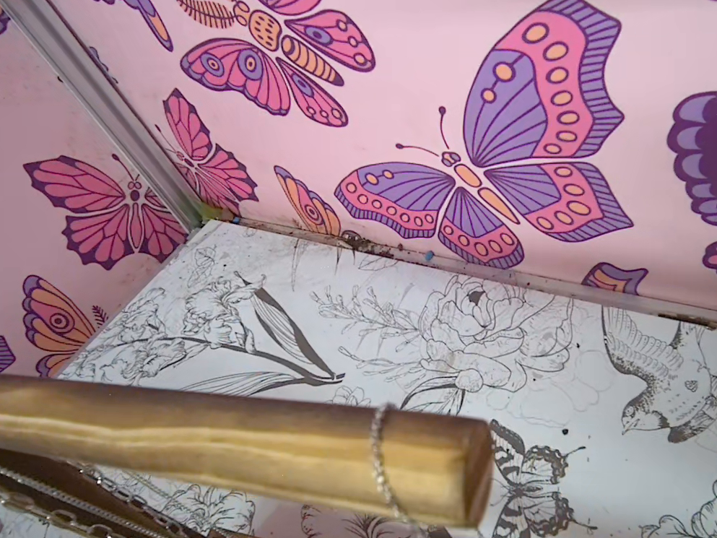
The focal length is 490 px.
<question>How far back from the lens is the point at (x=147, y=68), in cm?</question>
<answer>Close to 59.2 cm.</answer>
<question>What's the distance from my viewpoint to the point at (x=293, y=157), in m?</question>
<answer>Around 0.547 m.</answer>
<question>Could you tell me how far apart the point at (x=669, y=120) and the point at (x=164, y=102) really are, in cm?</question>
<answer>Roughly 54.1 cm.</answer>
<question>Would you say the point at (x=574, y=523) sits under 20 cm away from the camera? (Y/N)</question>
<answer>N</answer>
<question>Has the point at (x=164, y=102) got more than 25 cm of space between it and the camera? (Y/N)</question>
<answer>Y</answer>
